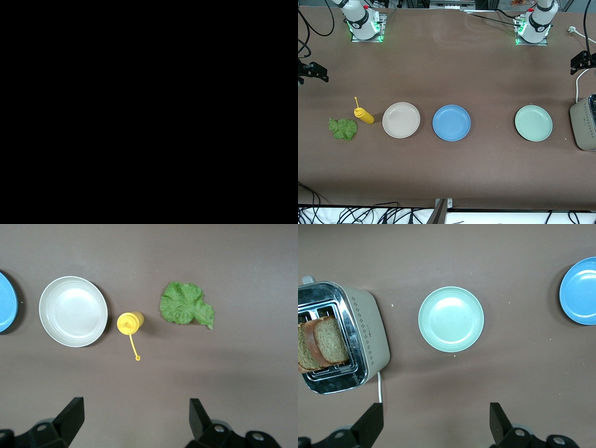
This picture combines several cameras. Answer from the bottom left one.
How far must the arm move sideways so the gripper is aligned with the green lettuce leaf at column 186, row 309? right: 11.3 cm
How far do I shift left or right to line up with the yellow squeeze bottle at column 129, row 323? left: 2.9 cm
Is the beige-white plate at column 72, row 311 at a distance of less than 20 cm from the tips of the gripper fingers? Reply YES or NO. NO
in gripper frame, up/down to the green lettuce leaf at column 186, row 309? up: 9.6 cm
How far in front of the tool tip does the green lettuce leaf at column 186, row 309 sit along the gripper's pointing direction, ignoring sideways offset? 34.1 cm
